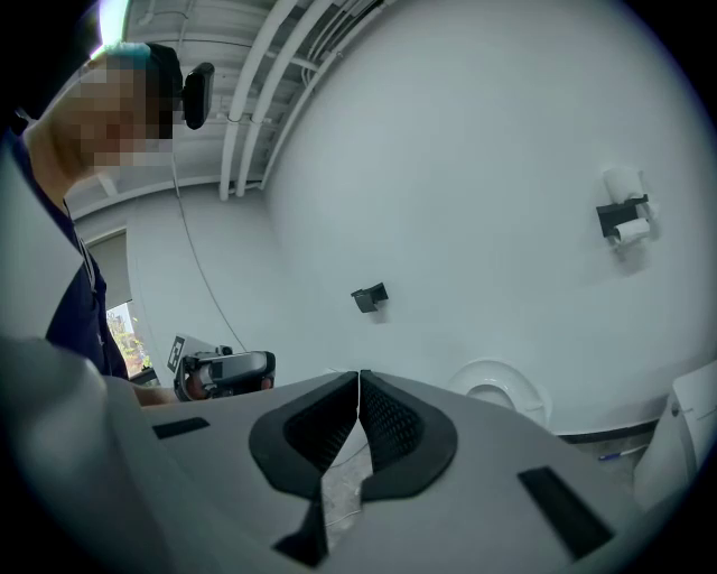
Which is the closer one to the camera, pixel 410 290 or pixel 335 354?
pixel 410 290

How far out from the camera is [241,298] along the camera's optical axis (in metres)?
1.38

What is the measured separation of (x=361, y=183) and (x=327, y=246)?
1.565 ft

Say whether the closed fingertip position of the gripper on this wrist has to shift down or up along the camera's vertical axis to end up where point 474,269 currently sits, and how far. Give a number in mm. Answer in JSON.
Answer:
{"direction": "up", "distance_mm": 125}

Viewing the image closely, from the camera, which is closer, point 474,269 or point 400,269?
point 474,269

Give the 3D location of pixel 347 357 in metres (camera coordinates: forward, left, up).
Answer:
(1.372, 0.096, -0.583)

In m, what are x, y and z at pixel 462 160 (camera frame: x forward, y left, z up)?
(0.461, -0.368, 0.456)

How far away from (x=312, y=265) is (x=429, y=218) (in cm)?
97.3

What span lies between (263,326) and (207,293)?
0.60 meters

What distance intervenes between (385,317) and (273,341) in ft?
3.78

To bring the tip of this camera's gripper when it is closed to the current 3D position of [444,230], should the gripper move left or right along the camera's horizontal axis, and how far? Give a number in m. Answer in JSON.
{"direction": "right", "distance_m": 0.340}

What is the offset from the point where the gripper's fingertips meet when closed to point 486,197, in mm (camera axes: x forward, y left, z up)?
(346, -443, 363)

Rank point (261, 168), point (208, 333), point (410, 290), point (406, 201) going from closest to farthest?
point (406, 201) < point (410, 290) < point (208, 333) < point (261, 168)

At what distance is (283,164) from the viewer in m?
1.21

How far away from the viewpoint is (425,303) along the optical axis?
2.472 feet

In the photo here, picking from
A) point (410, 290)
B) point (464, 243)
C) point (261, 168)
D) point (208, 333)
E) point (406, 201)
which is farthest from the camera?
point (261, 168)

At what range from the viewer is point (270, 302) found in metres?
1.54

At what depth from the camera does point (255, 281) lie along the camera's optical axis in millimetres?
1491

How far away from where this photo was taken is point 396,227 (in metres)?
0.74

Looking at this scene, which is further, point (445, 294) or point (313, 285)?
point (313, 285)

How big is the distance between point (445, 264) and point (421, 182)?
0.35m

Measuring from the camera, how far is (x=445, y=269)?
64.5 centimetres

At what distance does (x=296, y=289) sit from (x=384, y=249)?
1169mm

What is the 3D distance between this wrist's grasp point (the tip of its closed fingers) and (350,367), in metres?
1.45

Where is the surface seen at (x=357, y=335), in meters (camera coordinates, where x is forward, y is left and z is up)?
(1.182, 0.008, -0.339)

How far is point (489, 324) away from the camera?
0.57 m

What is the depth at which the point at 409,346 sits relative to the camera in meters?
0.89
